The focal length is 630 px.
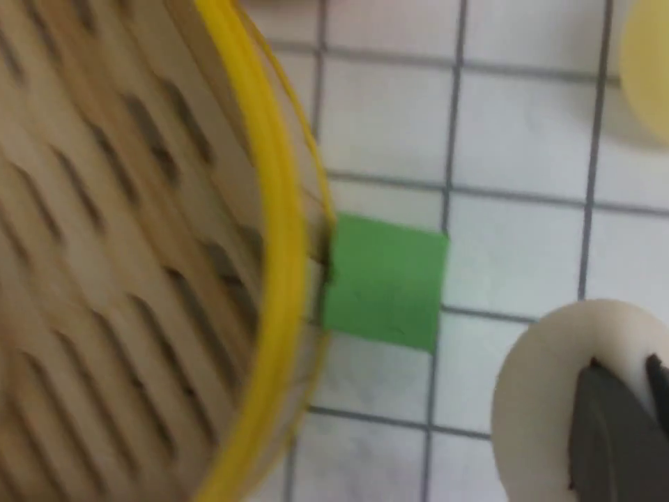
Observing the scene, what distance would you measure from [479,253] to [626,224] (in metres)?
0.055

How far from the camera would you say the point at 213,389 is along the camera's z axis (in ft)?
0.751

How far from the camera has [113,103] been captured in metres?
0.243

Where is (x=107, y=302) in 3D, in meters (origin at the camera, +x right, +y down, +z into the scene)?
(-0.083, 0.019, 0.238)

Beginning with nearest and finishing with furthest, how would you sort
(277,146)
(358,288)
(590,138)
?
(277,146) < (358,288) < (590,138)

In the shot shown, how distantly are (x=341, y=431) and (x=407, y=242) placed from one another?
8.2cm

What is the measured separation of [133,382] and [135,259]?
4.5cm

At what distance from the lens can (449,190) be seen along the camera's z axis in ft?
0.800

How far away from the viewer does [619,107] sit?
0.233 metres

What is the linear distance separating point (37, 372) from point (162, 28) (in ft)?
0.442

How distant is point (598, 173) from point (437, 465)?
126 mm

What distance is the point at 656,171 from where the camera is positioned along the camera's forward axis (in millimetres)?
229

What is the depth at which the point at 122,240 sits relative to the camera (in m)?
0.239

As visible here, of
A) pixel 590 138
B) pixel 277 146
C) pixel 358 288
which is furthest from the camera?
pixel 590 138

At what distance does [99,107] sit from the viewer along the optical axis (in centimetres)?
24.4

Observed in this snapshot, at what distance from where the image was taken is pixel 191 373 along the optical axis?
231mm

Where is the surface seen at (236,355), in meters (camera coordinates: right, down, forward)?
(-0.035, 0.038, 0.228)

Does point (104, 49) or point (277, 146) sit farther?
point (104, 49)

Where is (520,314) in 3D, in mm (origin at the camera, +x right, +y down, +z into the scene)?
(70, 24, 235)

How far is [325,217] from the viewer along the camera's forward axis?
243 mm

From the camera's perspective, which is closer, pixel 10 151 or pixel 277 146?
pixel 277 146

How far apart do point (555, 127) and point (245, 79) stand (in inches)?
4.74
